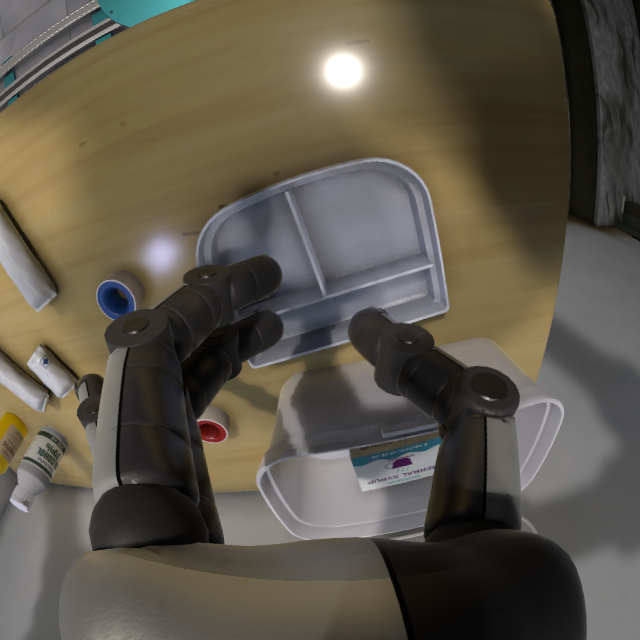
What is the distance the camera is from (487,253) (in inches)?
8.26

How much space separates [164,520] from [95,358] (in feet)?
0.889

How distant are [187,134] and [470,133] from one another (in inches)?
6.66

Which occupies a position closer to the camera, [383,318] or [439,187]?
[383,318]

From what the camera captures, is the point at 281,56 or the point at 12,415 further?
the point at 12,415

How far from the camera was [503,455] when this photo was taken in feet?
0.220

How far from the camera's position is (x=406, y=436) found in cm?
17.1

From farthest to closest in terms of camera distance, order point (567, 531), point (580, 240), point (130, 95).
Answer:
point (580, 240)
point (567, 531)
point (130, 95)

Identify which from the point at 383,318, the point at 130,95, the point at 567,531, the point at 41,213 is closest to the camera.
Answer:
the point at 383,318

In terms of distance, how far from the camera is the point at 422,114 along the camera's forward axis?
0.532 feet

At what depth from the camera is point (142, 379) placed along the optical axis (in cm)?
5.7

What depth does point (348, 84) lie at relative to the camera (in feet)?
0.501

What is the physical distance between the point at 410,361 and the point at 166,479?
0.269 feet

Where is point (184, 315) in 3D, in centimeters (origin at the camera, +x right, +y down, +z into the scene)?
(-3.6, -0.1, 8.4)

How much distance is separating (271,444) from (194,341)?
13.9 centimetres

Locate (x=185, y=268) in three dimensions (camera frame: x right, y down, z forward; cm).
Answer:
(-8.9, -3.4, 20.7)

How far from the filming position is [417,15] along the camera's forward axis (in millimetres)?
128

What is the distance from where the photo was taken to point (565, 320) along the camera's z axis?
498 mm

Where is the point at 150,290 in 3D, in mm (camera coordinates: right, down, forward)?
(-120, -21, 213)

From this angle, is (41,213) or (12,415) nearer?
(41,213)

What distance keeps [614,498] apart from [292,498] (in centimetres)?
35.3

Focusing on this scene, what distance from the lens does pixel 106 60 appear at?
0.129 m

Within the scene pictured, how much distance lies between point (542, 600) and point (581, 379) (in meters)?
0.508
